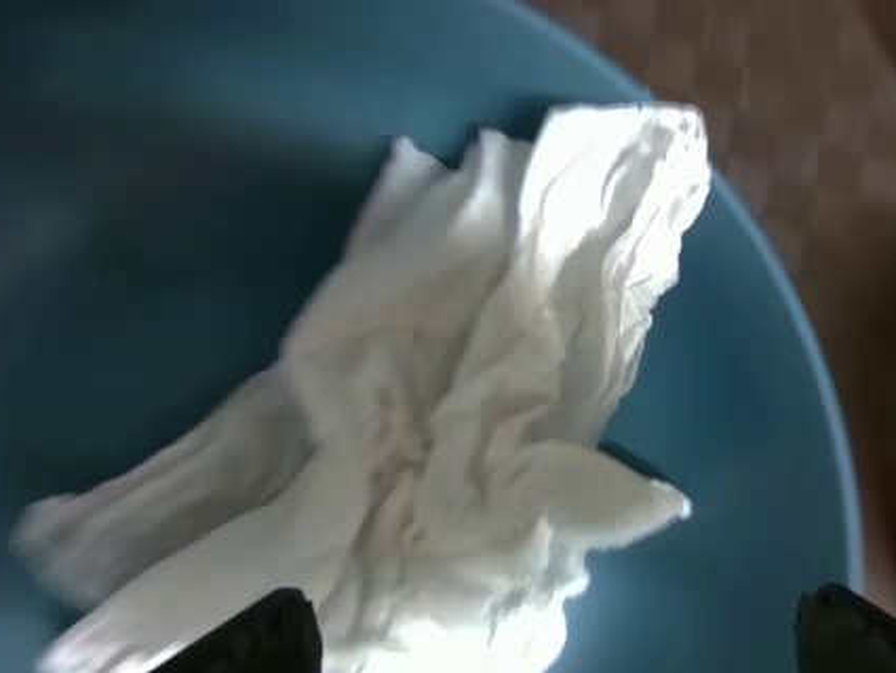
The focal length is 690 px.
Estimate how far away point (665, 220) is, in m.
0.112
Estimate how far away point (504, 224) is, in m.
0.117
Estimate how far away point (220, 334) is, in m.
0.139
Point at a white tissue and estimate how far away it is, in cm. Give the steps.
Pixel: (391, 482)
Opposite edges: (296, 323), (568, 597)
Size in the image = sqrt((568 - 296)^2 + (597 - 323)^2) = 386 px
Physical size ≈ 7.2 cm
Depth = focal length * physical size / size in the image = 690 * 7.2 / 386 = 12.9 cm
